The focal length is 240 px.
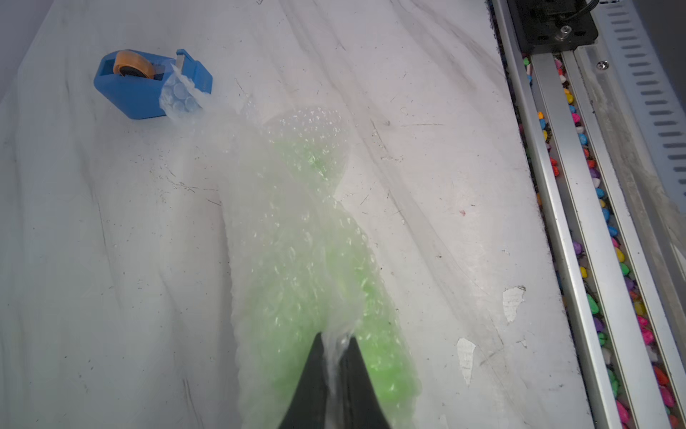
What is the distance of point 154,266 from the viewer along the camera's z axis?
0.817ft

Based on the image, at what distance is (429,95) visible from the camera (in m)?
0.269

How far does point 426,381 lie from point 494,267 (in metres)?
0.105

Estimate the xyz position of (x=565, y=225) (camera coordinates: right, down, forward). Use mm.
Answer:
(200, 12, 212)

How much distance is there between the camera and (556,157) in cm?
23.6

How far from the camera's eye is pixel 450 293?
0.675 feet

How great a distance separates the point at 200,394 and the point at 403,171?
0.265 m

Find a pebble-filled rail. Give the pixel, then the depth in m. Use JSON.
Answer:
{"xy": [597, 183], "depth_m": 0.220}

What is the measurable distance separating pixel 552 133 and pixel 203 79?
1.299 feet

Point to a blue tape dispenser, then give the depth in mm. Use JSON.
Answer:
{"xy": [148, 85], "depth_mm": 274}

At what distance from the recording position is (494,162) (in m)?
0.236

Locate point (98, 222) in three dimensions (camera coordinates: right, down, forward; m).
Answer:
(-0.277, 0.012, 0.275)

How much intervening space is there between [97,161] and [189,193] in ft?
0.484

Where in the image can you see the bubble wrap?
[259, 159]

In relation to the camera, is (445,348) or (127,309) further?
(127,309)

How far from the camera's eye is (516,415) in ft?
0.576

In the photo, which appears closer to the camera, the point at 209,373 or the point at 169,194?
the point at 209,373

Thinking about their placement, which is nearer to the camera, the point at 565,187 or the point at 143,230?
the point at 565,187

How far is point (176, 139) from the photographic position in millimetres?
298

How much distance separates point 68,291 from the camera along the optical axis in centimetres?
25.3
